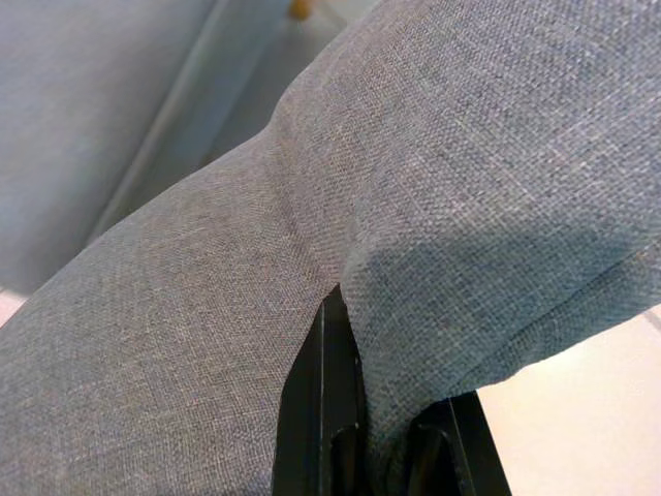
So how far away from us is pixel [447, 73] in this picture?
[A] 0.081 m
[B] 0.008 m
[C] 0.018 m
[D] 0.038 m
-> [A]
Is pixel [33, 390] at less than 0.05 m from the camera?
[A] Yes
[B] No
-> [B]
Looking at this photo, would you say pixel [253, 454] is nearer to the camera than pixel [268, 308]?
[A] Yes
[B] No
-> [A]
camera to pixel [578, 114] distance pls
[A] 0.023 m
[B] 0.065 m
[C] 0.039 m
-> [B]
